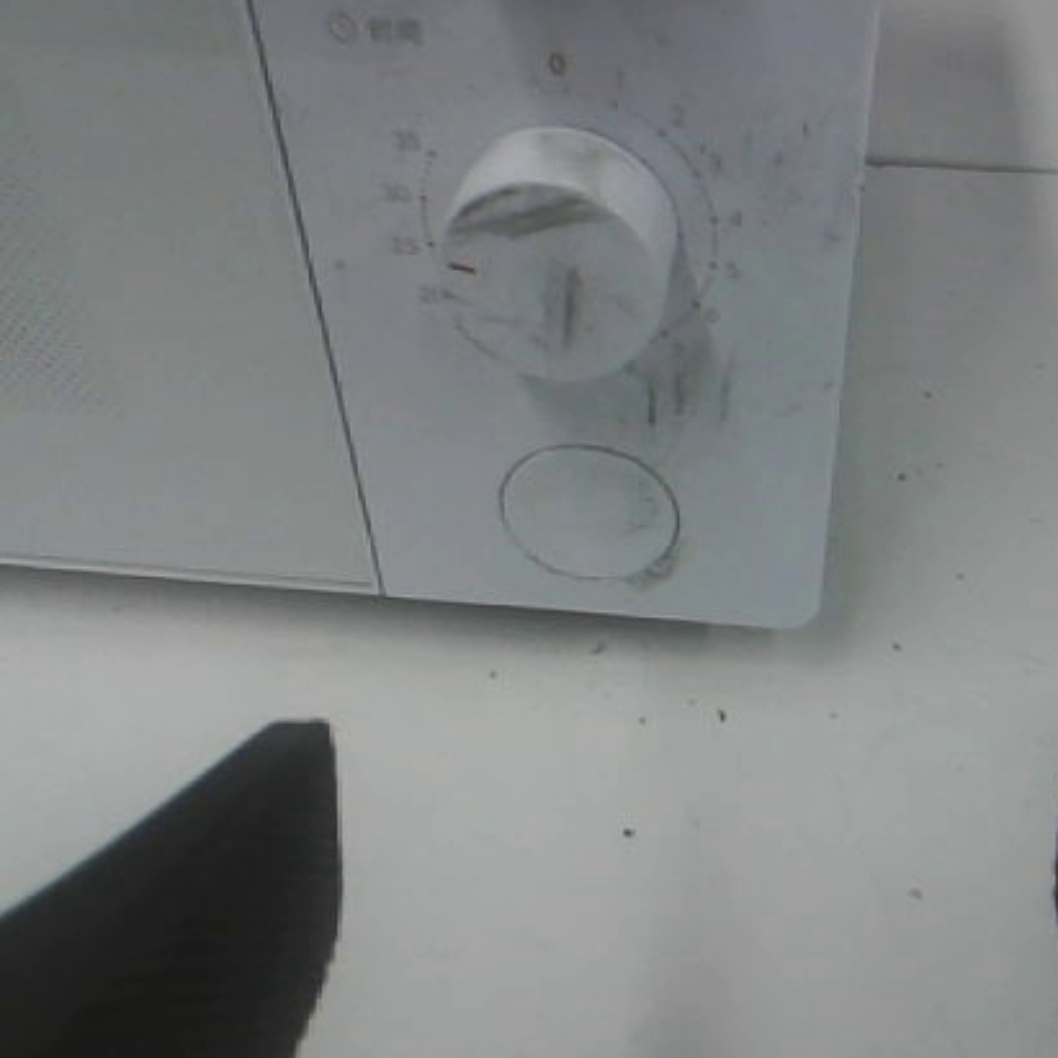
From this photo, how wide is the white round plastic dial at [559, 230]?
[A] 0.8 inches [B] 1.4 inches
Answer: [B]
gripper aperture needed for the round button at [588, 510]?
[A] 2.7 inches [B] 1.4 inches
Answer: [B]
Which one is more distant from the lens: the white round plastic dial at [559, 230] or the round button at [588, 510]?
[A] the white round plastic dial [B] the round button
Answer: [B]
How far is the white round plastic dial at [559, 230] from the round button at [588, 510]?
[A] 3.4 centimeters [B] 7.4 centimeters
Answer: [B]
